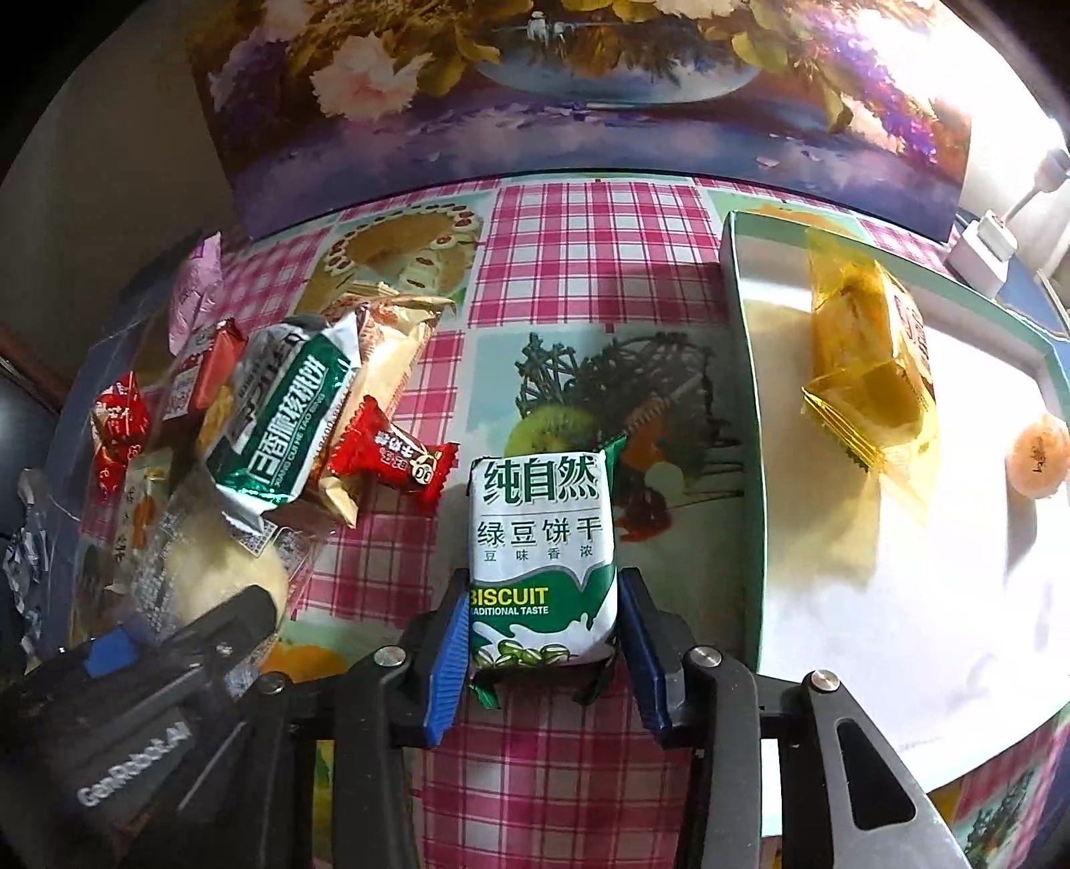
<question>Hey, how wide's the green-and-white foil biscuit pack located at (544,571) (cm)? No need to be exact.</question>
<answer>approx. 4 centimetres</answer>
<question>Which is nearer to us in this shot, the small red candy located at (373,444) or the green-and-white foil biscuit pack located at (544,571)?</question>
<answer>the green-and-white foil biscuit pack</answer>
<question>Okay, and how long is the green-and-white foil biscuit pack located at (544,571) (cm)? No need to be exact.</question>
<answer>approx. 6 centimetres</answer>
